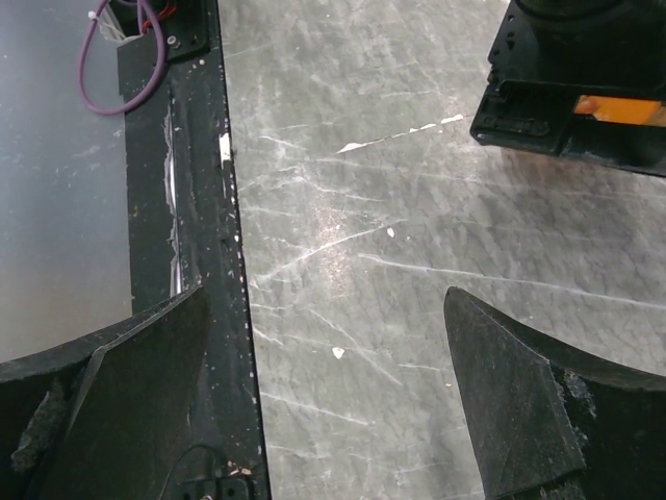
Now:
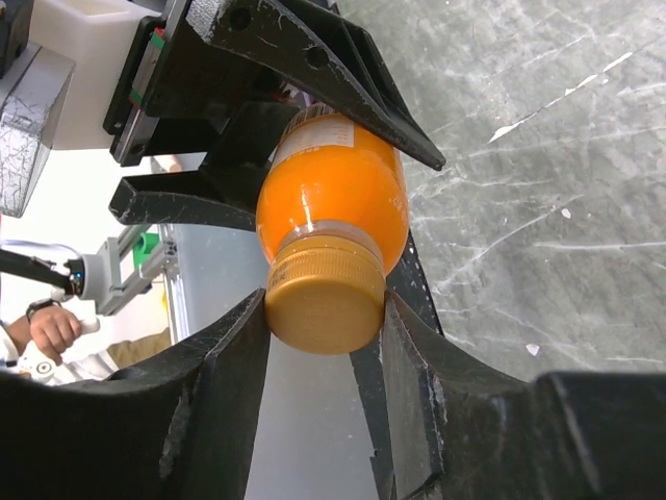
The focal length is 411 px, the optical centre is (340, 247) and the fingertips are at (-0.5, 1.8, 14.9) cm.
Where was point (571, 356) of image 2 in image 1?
[371, 361]
